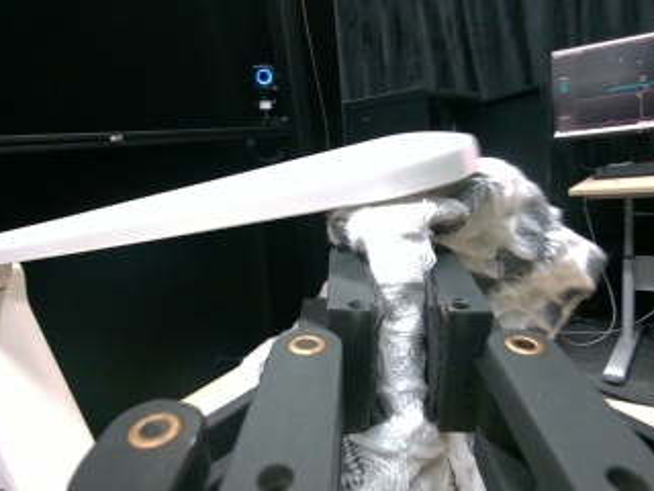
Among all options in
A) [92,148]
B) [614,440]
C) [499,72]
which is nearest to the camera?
[614,440]

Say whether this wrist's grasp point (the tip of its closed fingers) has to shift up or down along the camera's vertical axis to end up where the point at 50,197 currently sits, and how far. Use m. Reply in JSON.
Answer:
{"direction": "up", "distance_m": 0.127}

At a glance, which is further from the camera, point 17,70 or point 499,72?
point 499,72

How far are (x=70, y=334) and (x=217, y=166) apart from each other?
0.681m

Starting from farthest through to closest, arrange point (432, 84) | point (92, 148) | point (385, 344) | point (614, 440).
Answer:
point (432, 84)
point (92, 148)
point (385, 344)
point (614, 440)

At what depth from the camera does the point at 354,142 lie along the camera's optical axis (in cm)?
189.9

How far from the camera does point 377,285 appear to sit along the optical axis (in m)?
0.087

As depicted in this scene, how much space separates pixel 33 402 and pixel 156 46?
4.447ft

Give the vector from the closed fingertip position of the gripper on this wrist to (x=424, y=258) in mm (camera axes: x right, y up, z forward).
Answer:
(5, 4, -24)

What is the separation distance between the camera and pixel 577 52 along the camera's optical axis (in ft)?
5.468

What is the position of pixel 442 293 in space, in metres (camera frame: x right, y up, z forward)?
(0.021, -0.009, 0.079)

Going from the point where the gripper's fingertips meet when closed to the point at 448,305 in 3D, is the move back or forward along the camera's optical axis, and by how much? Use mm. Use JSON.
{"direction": "back", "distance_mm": 37}

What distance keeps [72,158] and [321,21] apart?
1006 millimetres

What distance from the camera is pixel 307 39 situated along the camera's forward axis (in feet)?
5.414

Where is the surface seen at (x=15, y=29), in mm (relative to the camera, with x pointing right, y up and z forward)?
(-735, 510, 1080)

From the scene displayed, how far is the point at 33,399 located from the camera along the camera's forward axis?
0.226 m

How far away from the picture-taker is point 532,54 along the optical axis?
2001 millimetres

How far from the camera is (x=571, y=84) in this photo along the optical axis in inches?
66.80

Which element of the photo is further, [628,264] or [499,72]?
[499,72]

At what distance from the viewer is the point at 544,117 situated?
1657 mm

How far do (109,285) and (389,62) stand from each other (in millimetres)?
1899

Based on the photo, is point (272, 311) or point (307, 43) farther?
point (272, 311)

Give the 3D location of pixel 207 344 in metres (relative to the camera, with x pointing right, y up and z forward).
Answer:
(-0.413, -0.344, 1.564)

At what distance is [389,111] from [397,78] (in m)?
0.789

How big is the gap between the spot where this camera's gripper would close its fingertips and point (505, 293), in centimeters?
3.4

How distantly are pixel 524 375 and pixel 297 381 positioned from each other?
0.032 m

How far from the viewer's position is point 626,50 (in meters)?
1.573
